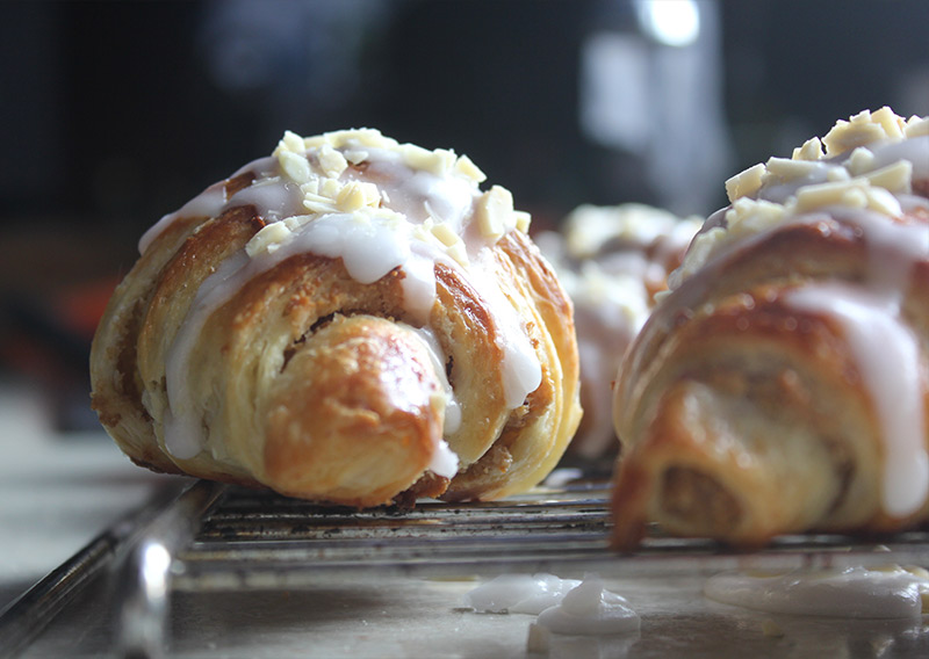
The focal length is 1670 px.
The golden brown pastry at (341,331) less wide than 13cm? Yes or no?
yes
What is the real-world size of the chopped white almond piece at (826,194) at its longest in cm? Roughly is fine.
1cm or so.
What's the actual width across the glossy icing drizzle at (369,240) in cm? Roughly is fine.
I'd say 6cm.
